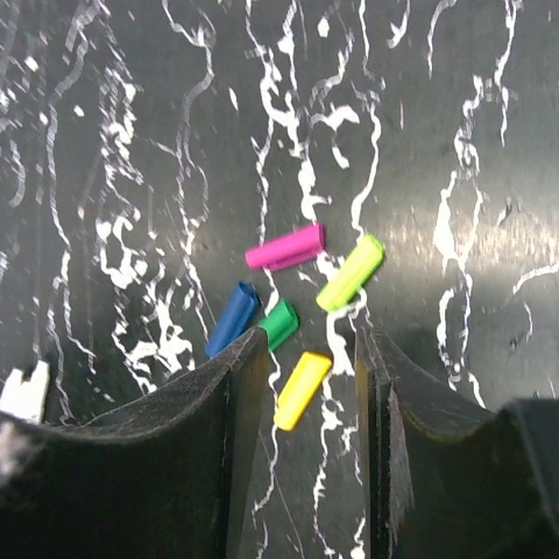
For reaching the yellow cap at pixel (312, 367), does the magenta cap at pixel (299, 245) go up or down in the picture?

down

Does the magenta cap at pixel (299, 245) measure over 1.4 inches across?

no

The gripper's maximum opening is 1 inch. Is the yellow cap at pixel (312, 367) too wide to go between the fingers?

no

